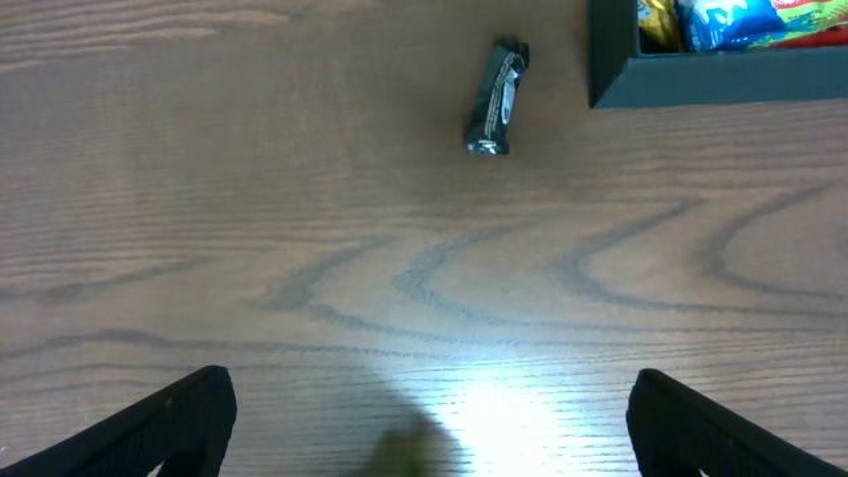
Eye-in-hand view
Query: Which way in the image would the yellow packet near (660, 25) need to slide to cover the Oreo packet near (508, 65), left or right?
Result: Left.
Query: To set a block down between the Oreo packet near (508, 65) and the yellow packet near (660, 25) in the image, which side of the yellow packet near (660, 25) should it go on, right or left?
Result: Left.
